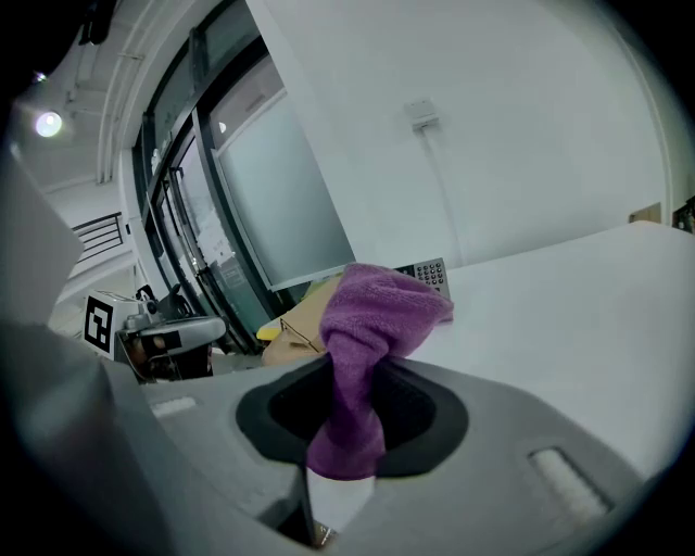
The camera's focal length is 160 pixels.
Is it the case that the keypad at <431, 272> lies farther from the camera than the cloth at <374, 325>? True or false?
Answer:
True
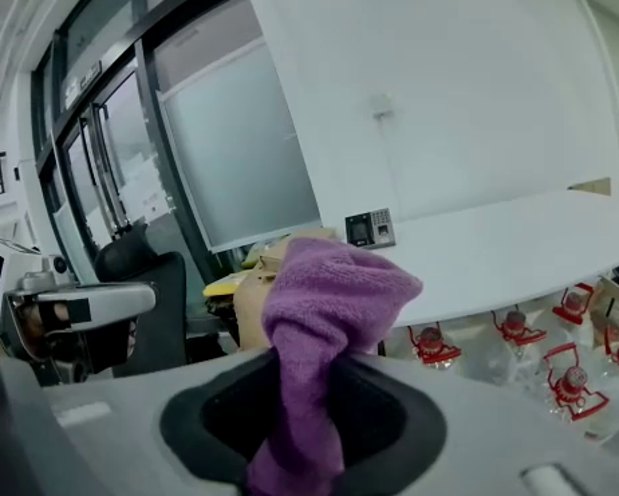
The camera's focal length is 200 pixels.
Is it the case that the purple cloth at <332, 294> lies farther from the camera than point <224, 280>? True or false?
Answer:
False
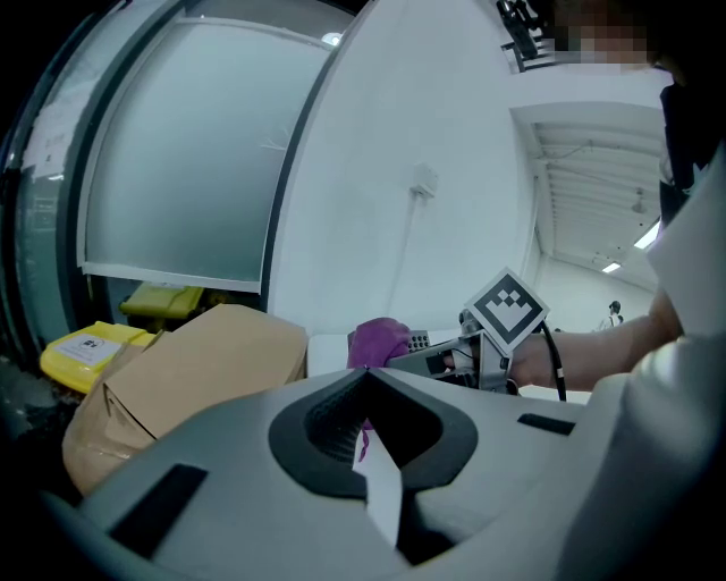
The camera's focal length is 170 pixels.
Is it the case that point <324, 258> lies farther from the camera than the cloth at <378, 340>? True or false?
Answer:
True
